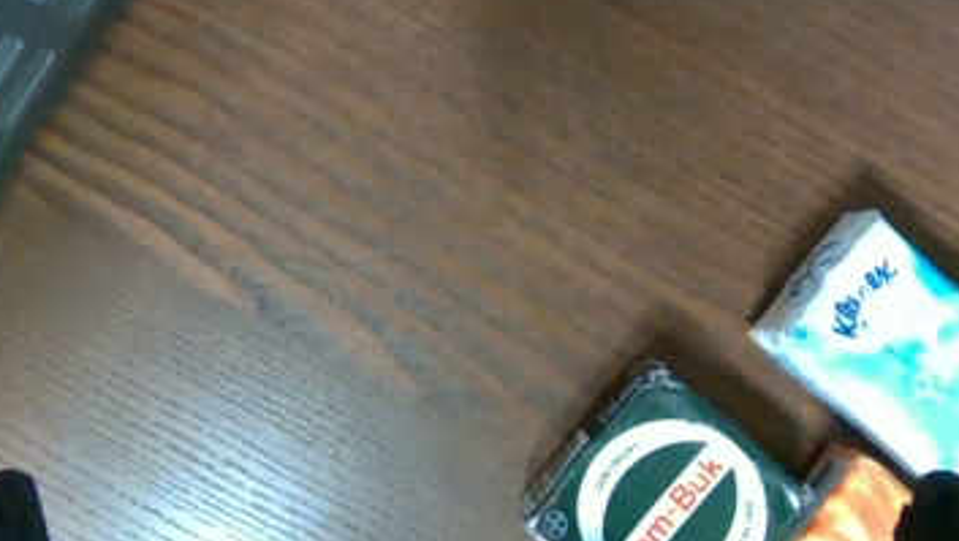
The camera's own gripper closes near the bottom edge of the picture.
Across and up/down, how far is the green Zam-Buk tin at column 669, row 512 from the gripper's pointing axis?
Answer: 2.4 in right, 4.8 in down.
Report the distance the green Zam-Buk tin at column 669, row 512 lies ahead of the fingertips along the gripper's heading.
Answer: 4.9 in.
